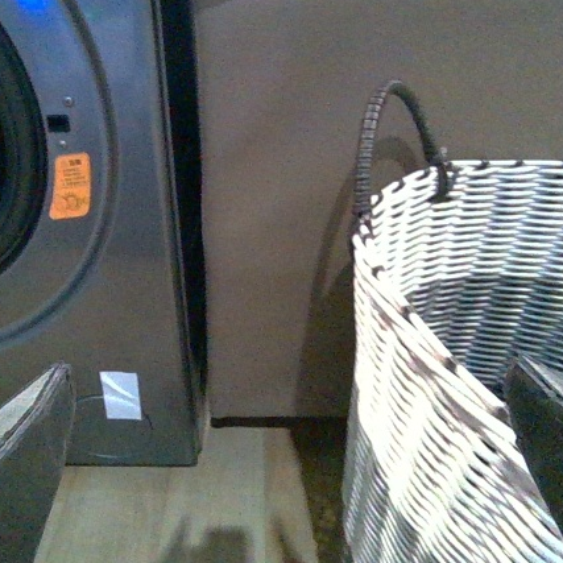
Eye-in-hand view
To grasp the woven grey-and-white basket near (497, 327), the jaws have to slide right.
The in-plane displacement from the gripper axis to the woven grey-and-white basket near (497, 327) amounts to 22.6 cm right and 22.0 cm down.
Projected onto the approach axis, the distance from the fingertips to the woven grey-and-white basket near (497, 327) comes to 29.4 cm.
